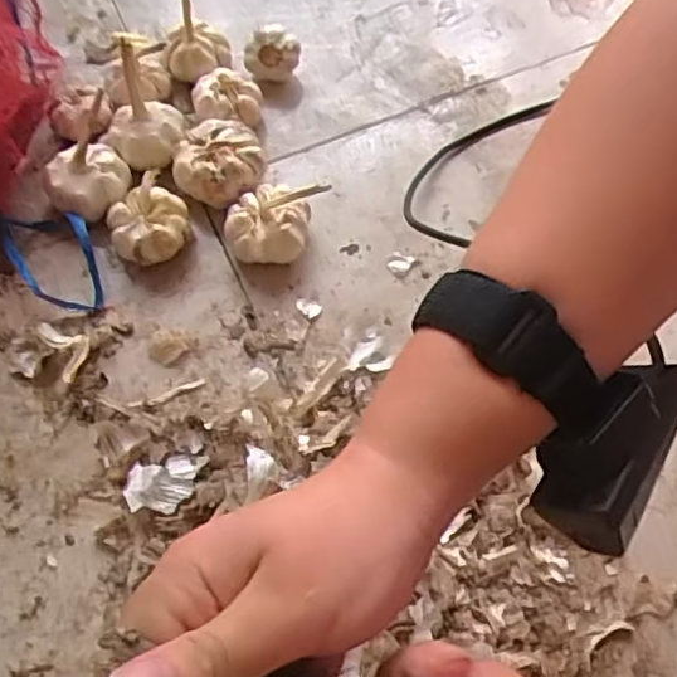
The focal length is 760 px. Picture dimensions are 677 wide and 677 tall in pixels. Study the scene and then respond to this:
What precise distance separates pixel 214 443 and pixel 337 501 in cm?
25.5

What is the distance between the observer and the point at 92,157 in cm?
52.7

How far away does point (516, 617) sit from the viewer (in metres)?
0.426

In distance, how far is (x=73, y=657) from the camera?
41.6 centimetres

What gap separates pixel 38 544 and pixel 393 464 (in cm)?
29.8

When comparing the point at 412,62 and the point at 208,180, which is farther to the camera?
the point at 412,62

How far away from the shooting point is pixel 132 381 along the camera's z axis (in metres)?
0.489

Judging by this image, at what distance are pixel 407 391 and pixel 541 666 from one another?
0.860 ft

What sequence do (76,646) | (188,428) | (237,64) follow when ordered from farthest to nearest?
(237,64)
(188,428)
(76,646)

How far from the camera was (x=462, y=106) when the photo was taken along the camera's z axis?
0.594 meters

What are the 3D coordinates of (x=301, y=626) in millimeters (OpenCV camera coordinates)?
(-10, 79, 205)

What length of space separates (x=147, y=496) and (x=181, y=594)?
242 mm

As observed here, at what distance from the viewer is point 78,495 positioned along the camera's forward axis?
456 mm

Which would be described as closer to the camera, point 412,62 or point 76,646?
point 76,646

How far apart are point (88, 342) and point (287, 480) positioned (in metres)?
0.162

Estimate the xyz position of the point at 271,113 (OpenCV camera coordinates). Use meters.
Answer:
(-0.052, -0.173, 0.589)

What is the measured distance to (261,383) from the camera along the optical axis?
486 millimetres

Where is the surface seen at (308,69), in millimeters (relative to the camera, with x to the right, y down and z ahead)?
(-23, -209, 599)

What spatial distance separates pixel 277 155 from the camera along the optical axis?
56.6cm

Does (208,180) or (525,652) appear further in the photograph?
(208,180)

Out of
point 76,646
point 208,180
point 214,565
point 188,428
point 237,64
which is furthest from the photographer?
point 237,64

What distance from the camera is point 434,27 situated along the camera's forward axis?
62.7 cm

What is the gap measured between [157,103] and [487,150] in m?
0.243
